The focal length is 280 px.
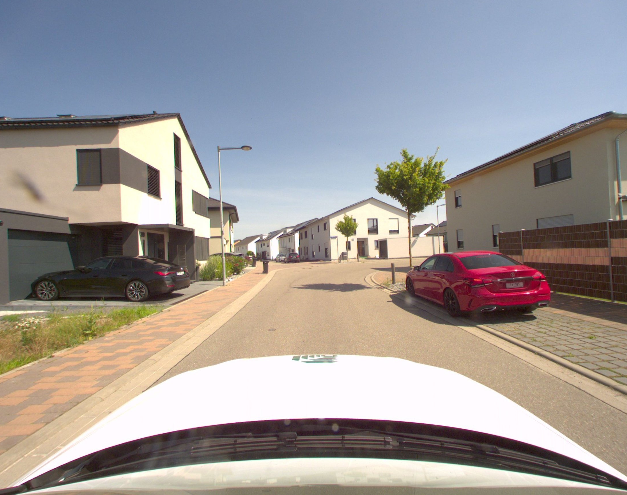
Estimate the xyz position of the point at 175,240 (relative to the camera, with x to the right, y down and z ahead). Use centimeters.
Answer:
(-697, -33, 1400)

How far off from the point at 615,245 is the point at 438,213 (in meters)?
30.3

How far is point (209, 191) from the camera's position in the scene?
20.4m

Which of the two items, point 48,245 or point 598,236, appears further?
point 48,245

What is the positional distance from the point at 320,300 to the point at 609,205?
38.8 ft

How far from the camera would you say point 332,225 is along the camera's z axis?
37.9m

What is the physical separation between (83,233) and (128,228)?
65.5 inches

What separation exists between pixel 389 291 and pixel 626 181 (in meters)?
10.2

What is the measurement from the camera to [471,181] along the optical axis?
18077 millimetres

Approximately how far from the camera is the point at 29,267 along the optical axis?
909 centimetres

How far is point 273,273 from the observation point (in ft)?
68.1

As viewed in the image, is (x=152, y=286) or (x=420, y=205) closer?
(x=152, y=286)

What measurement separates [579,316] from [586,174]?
31.3 feet

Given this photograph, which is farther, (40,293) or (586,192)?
(586,192)

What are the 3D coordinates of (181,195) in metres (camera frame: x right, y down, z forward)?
(-7.52, -2.91, 15.82)

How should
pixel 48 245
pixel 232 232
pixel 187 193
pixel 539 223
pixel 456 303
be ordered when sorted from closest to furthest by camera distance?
pixel 456 303 < pixel 48 245 < pixel 539 223 < pixel 187 193 < pixel 232 232

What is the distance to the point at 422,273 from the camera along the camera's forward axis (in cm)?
788

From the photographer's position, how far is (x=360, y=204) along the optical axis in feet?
128

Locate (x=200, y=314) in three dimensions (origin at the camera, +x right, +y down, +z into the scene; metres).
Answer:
(-2.83, 1.65, 6.95)

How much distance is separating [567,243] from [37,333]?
11833mm

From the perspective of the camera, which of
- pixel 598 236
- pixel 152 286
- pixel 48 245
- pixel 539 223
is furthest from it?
pixel 539 223

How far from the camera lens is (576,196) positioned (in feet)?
39.4

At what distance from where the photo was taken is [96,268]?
9161 millimetres
